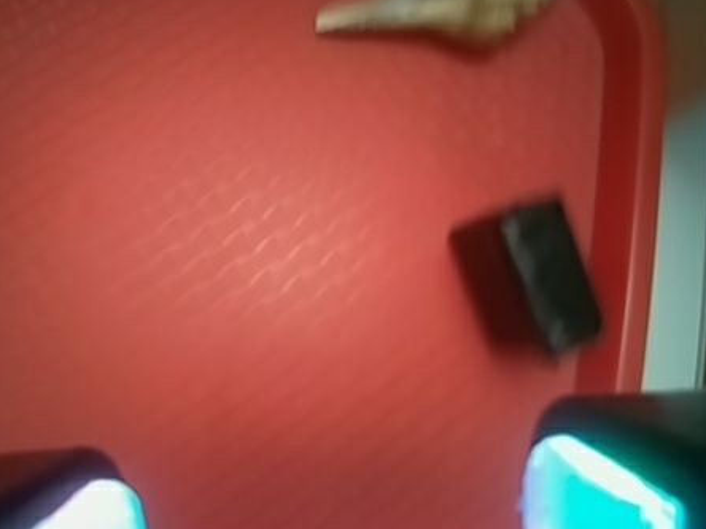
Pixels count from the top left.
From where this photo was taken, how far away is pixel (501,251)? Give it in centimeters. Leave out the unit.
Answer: 15.8
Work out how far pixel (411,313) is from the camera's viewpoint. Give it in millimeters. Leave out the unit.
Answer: 192
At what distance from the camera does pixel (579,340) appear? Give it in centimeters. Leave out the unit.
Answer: 15.3
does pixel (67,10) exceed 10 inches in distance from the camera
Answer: No
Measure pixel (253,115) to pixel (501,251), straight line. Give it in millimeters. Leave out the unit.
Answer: 102
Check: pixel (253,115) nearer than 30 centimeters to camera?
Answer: Yes
